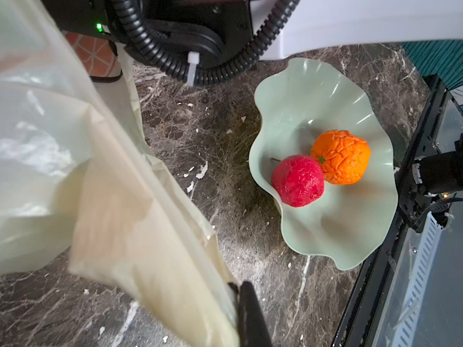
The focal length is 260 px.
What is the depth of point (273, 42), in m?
0.129
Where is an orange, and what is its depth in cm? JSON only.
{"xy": [341, 151], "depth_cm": 31.2}
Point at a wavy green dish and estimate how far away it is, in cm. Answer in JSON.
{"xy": [309, 101], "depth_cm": 35.3}
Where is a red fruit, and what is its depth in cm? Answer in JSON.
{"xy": [296, 176], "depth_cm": 27.8}
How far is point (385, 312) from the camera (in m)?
0.360
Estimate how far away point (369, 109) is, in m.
0.361
